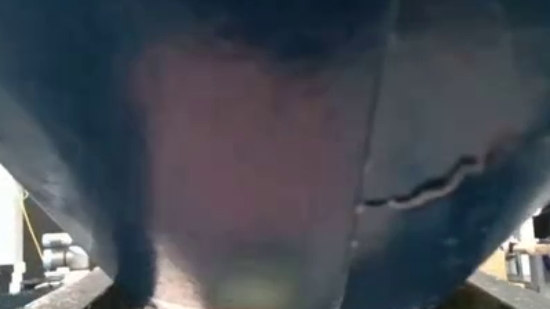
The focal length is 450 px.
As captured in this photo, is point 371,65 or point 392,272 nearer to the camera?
point 371,65

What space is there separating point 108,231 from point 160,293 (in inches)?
0.76

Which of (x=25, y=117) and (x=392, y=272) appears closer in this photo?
(x=25, y=117)

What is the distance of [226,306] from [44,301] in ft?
0.104

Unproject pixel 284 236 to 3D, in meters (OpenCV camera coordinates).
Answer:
(0.001, 0.011, 0.058)

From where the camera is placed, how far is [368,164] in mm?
49

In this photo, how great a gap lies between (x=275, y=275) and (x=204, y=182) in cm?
2.3

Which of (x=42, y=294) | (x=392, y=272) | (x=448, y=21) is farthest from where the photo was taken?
(x=42, y=294)

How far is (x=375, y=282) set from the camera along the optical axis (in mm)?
69

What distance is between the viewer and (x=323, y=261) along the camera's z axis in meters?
0.064

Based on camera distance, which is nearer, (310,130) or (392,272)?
(310,130)

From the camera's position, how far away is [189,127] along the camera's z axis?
4.5cm

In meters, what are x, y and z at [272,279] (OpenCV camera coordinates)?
(-0.001, 0.019, 0.067)

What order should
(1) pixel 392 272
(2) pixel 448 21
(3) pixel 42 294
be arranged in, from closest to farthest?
1. (2) pixel 448 21
2. (1) pixel 392 272
3. (3) pixel 42 294

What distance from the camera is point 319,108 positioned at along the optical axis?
43 millimetres

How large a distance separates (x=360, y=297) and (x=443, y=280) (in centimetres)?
1.3

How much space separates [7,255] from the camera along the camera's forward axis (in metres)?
3.691

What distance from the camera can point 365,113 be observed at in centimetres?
4.4

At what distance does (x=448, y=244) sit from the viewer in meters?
0.063

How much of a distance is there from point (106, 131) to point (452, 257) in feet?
0.169

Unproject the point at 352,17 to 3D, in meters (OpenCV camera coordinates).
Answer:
(0.006, -0.011, 0.037)

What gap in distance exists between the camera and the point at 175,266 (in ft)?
0.213
